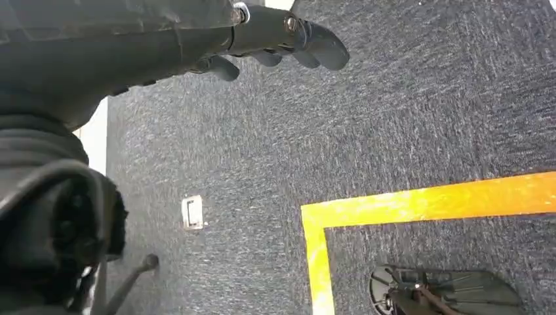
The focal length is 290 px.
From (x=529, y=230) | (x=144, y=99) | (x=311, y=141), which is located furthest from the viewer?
(x=144, y=99)

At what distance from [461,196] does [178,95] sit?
3.126 ft

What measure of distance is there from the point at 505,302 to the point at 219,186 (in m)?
0.71

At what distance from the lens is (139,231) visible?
1218mm

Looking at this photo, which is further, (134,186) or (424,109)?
(134,186)

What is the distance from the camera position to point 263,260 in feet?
2.48

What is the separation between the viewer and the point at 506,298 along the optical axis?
41.7 cm

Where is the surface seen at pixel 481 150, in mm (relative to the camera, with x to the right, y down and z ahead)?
(334, -13, 461)

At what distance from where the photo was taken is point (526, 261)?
0.42 m

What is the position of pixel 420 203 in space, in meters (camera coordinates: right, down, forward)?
(0.259, 0.081, 0.513)

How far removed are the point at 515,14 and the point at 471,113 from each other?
163 millimetres

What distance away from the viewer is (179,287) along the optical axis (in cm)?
100.5

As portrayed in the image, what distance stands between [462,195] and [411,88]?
0.21 m

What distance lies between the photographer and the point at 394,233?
538 mm

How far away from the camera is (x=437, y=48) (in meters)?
0.51

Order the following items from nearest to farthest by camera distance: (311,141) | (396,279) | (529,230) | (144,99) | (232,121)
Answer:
(529,230) < (396,279) < (311,141) < (232,121) < (144,99)

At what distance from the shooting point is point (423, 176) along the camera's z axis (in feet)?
1.68

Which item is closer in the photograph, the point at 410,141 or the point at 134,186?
the point at 410,141

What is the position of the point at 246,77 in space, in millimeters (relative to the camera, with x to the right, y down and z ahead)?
(-88, -235, 830)

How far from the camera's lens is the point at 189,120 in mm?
1013

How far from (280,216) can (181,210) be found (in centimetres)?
46.3

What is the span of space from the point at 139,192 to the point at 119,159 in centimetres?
27.5

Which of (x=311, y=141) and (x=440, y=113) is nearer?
(x=440, y=113)
